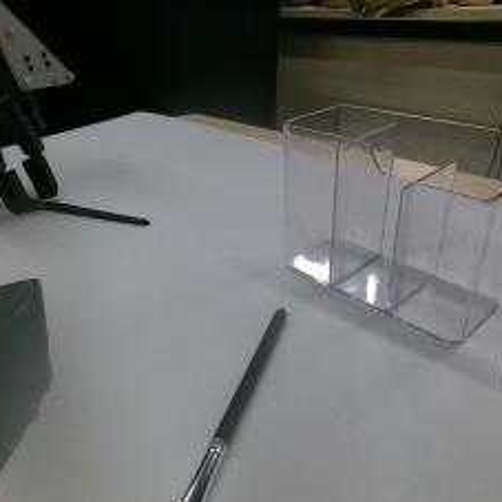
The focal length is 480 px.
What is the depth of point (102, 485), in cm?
19.7
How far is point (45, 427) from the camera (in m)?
0.224
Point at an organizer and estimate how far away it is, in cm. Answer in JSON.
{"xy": [410, 184], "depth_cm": 23.4}
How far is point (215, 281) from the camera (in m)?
0.325
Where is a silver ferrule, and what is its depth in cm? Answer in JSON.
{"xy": [204, 480], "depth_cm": 19.2}
